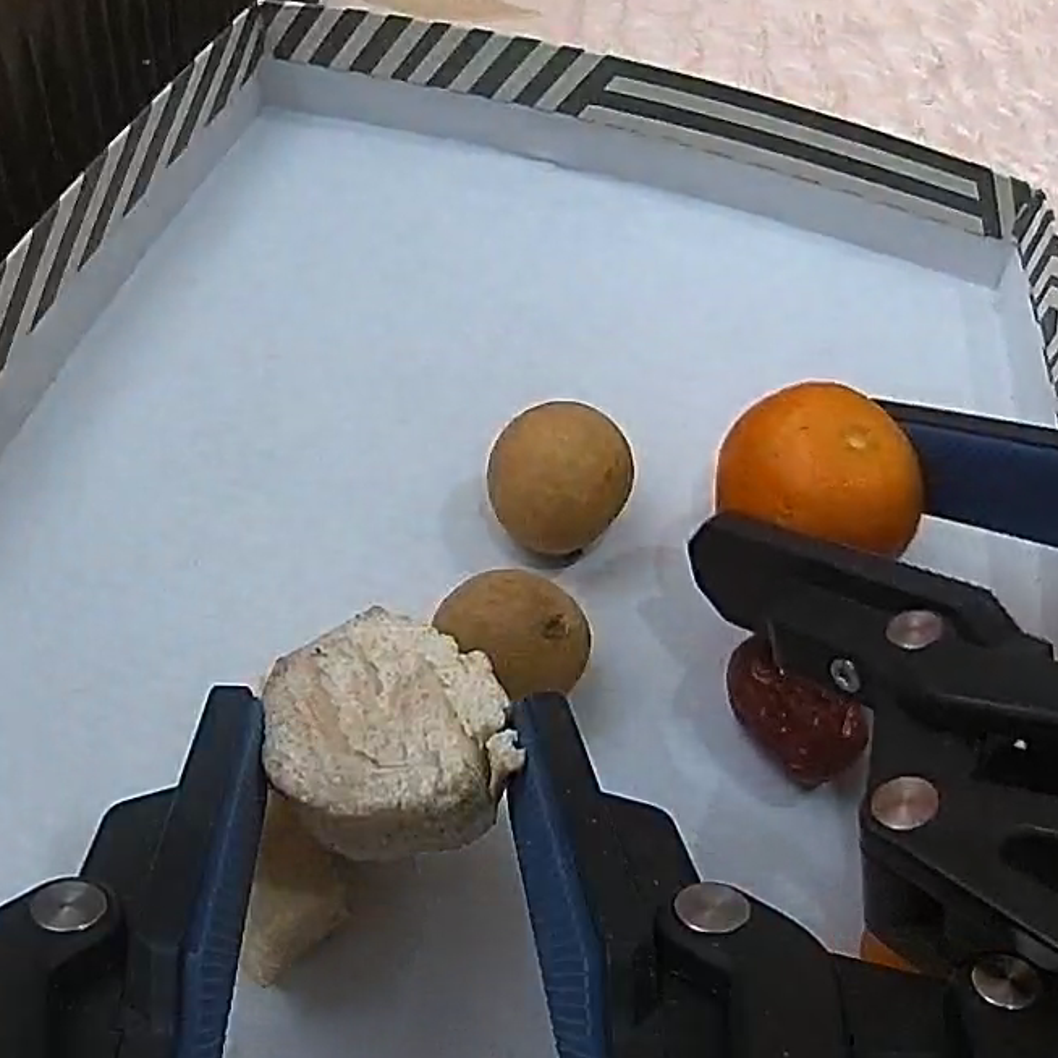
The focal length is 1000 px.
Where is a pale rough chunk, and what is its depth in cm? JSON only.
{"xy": [390, 727], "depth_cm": 11.5}
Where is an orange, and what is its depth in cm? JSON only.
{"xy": [821, 463], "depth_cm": 16.5}
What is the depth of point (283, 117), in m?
0.275
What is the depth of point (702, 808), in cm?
15.2
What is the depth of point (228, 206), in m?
0.252
